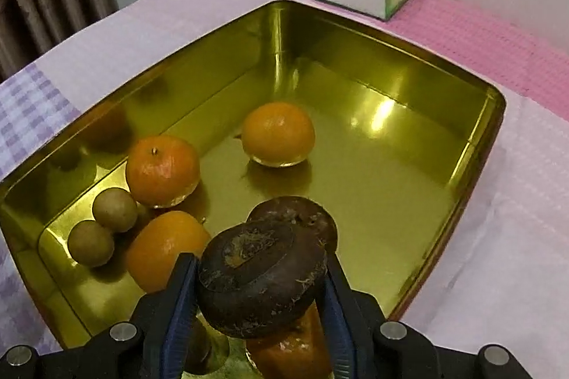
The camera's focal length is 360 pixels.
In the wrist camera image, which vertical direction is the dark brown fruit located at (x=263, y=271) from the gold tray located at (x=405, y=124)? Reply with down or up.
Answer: Down.
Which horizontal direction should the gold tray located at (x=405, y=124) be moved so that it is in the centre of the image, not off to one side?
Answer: Left.
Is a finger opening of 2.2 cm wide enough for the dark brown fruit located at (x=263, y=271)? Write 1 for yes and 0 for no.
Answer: 0
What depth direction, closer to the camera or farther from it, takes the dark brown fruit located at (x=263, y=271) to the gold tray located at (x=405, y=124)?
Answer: Farther.
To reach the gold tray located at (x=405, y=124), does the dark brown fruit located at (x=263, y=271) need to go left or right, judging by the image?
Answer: Right.
